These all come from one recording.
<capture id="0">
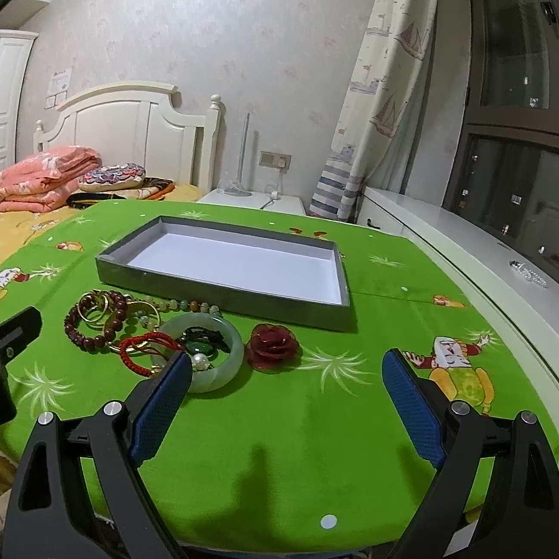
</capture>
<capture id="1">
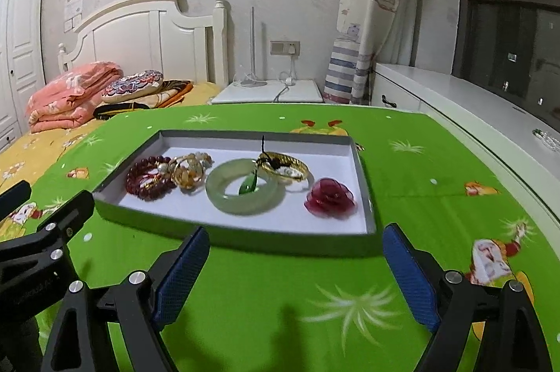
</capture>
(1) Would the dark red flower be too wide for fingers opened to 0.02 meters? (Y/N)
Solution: Y
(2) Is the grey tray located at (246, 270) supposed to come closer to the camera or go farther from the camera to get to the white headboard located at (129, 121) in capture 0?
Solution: Farther
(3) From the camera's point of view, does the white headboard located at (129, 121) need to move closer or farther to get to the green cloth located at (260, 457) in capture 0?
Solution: Closer
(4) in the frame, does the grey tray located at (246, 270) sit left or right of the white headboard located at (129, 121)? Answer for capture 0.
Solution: Right
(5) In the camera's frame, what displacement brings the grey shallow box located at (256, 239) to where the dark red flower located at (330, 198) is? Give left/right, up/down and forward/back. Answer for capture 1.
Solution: 0.06 meters to the right, 0.03 meters up, 0.04 meters forward
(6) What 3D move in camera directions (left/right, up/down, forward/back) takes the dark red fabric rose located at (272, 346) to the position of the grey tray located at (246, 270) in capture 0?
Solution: 0.04 meters to the left, 0.07 meters up, 0.13 meters forward
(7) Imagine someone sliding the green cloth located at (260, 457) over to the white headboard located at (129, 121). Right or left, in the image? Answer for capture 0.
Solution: Left
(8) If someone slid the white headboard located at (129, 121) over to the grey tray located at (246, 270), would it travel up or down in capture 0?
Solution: Down
